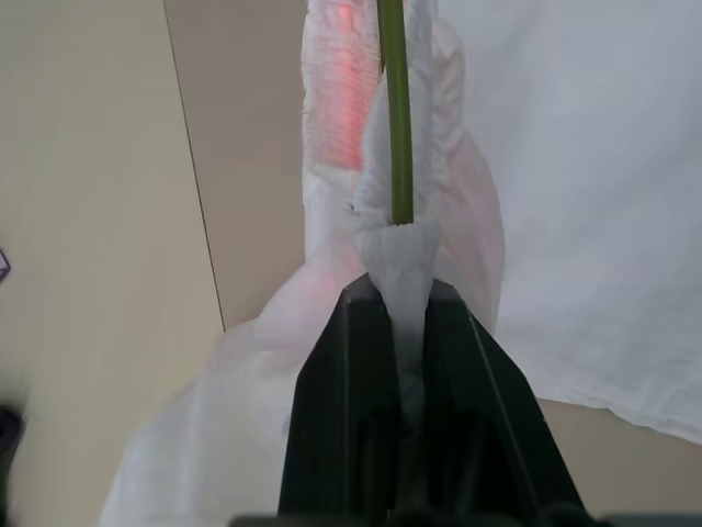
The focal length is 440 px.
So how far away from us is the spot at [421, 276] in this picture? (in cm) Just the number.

6.9

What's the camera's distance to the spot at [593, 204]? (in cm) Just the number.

20.5

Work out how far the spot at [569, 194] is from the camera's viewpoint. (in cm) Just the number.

20.9

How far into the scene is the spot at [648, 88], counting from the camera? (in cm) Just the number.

20.7

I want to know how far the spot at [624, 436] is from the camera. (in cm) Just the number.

18.7

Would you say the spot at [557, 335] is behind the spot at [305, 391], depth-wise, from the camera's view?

Yes

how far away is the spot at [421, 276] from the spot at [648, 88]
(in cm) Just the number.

21.1

